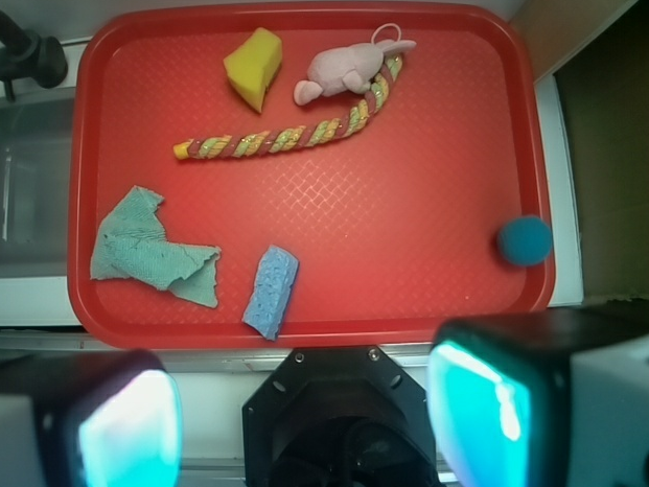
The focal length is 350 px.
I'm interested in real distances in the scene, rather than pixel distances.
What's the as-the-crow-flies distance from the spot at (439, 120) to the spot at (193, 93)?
about 22.4 cm

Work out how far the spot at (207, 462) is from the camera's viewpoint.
about 27.7 cm

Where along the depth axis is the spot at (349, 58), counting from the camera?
about 28.0 cm

